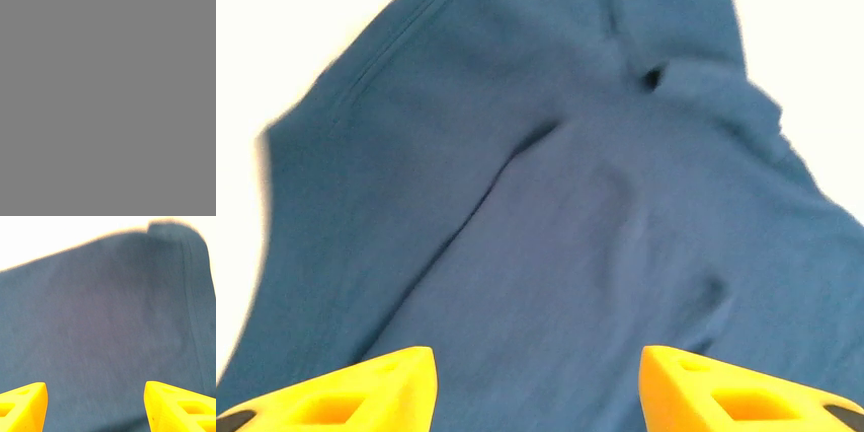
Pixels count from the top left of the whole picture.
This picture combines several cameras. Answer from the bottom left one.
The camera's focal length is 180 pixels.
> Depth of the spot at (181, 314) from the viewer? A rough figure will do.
Approximately 17 cm.
